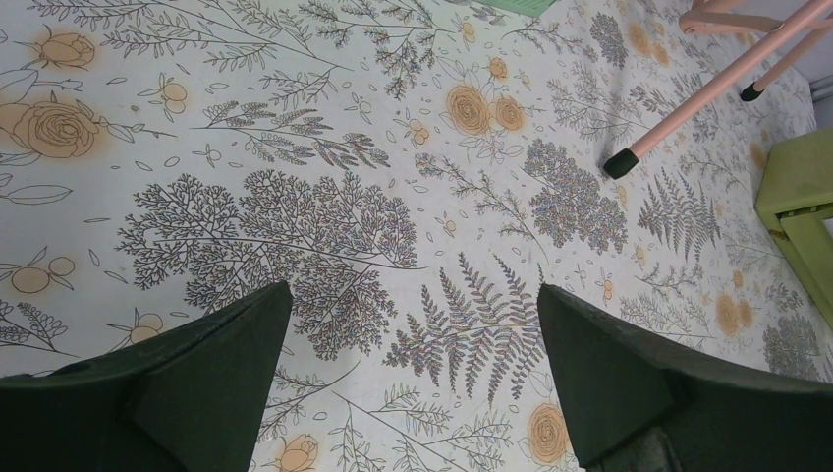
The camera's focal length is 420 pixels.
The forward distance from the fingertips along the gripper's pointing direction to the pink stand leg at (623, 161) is 0.21 meters.
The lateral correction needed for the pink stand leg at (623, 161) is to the right.
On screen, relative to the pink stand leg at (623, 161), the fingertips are lower.
